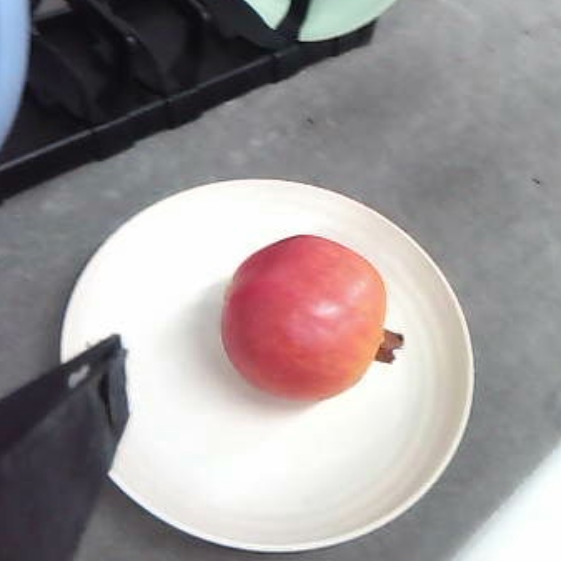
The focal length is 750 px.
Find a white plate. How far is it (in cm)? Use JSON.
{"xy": [242, 466], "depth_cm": 35.3}
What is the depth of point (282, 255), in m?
0.36
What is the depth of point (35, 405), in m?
0.10
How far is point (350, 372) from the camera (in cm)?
35.8
